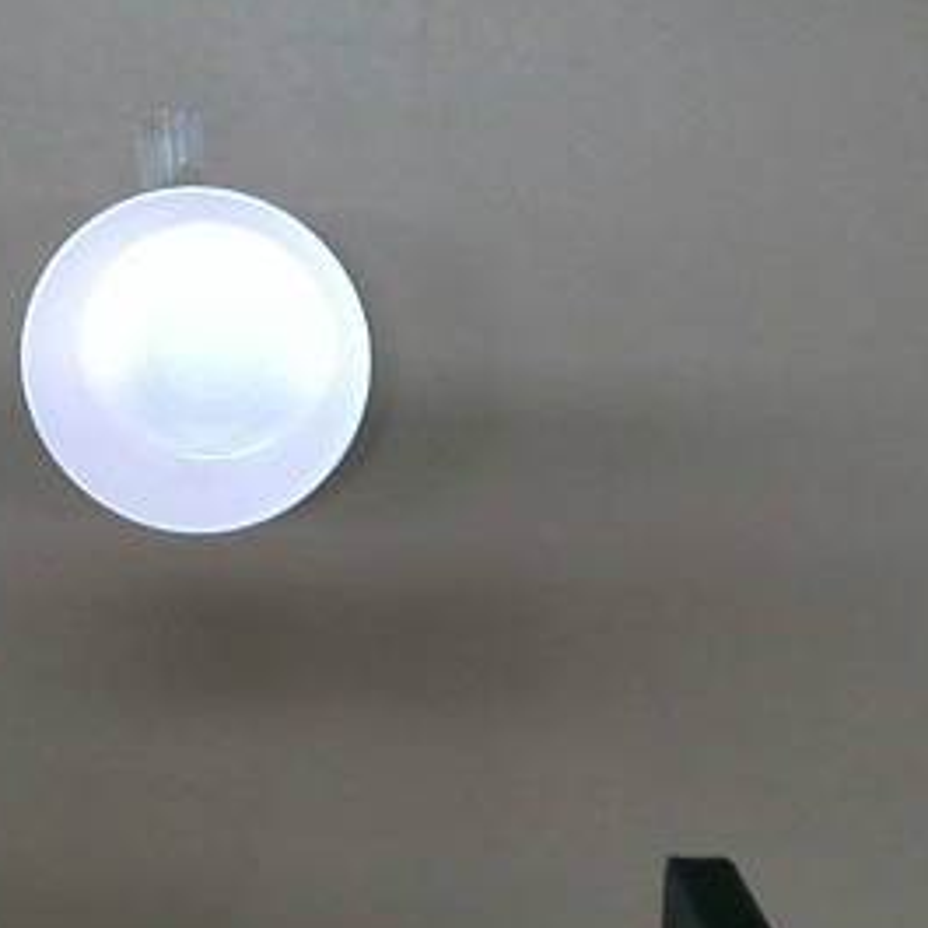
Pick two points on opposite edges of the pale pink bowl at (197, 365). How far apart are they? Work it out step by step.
Actual size ~ 12.3 cm
Opposite edges: (38, 281), (354, 440)
Apparent size = sqrt((354 - 38)**2 + (440 - 281)**2) = 354 px
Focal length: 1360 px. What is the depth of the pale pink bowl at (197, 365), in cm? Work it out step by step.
Distance from the camera = focal length * actual size / apparent size = 1360 * 12.3 / 354 = 47.3 cm
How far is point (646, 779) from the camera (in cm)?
53.1
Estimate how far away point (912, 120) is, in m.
0.502
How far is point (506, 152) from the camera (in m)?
0.500
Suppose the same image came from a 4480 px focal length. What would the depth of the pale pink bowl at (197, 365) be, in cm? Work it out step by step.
Distance from the camera = focal length * actual size / apparent size = 4480 * 12.3 / 354 = 155.7 cm
